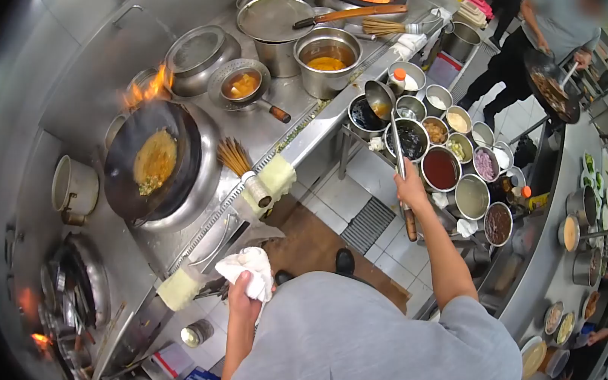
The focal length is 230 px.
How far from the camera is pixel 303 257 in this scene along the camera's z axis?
1507 millimetres

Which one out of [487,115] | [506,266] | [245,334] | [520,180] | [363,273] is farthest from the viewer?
[487,115]

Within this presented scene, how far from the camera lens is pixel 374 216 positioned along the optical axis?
155.2 cm

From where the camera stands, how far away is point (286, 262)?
1.515m

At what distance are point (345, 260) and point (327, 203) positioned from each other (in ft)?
1.340

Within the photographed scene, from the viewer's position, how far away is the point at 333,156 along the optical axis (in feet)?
4.192

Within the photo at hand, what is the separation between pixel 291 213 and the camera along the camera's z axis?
1.550m

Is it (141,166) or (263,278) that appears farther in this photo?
(141,166)

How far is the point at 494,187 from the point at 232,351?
0.918m

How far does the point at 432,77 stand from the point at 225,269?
7.104ft

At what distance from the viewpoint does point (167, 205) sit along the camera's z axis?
2.282 ft

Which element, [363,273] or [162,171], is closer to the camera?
[162,171]

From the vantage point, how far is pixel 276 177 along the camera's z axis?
2.502ft

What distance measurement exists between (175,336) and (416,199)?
2124 millimetres

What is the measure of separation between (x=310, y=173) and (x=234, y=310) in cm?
100.9

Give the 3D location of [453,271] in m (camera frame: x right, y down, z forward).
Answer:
(0.303, 0.172, 0.383)

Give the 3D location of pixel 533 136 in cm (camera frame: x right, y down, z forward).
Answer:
(244.6, -56.2, 149.3)

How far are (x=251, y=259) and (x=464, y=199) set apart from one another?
732mm

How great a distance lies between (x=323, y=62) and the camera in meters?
0.812

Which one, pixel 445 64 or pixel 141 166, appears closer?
pixel 141 166

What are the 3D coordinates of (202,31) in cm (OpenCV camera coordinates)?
(-52.8, -77.4, 87.2)

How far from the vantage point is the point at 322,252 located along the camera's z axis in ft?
4.959

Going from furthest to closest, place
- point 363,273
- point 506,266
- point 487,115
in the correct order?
point 487,115 > point 363,273 > point 506,266
